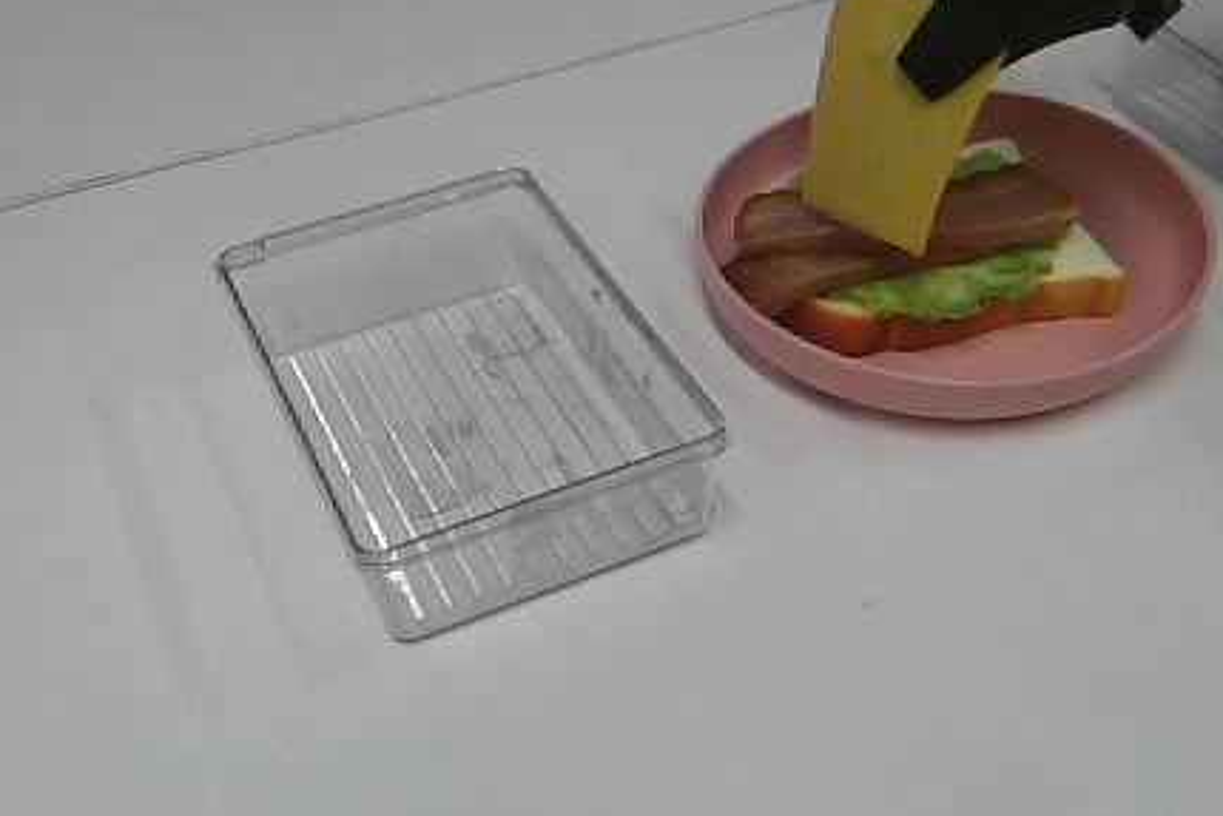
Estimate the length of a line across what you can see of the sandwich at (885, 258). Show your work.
True size ≈ 14.5 cm
Edge pixels: (732, 286), (1082, 222)
Apparent size = sqrt((1082 - 732)^2 + (286 - 222)^2) = 356 px
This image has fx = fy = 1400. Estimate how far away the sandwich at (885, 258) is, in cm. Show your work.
Depth = focal length * true size / apparent size = 1400 * 14.5 / 356 = 57.0 cm
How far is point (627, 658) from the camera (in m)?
0.470
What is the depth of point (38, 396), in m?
0.575
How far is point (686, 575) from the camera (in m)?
0.494
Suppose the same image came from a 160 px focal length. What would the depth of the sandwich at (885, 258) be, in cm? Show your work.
Depth = focal length * true size / apparent size = 160 * 14.5 / 356 = 6.5 cm
